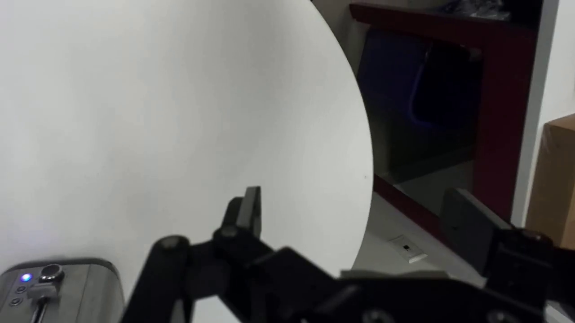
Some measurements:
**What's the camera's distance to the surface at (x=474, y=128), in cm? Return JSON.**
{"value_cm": 103.6}

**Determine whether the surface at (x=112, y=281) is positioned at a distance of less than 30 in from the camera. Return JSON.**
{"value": true}

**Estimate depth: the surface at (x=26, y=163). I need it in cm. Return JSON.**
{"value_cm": 39.8}

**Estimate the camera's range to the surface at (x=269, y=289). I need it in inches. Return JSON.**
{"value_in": 3.6}

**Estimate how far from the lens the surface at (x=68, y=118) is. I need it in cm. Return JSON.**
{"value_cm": 39.9}

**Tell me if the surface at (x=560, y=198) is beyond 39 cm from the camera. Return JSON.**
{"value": true}

